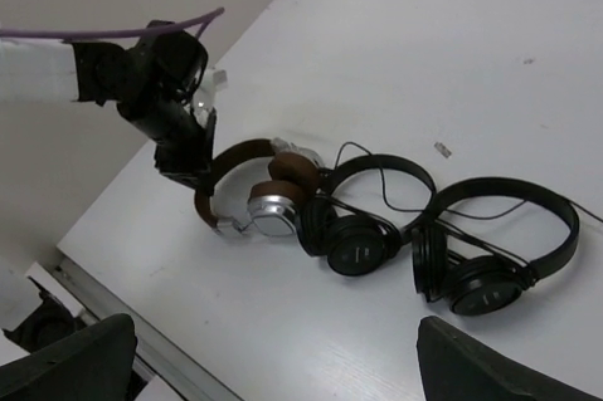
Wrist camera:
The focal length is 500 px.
From the camera's point of view, is the brown headband or the headphones near (479,284) farther away?
Farther: the brown headband

What does the headphones near (479,284) measure across? No need to be exact.
It measures about 15 cm.

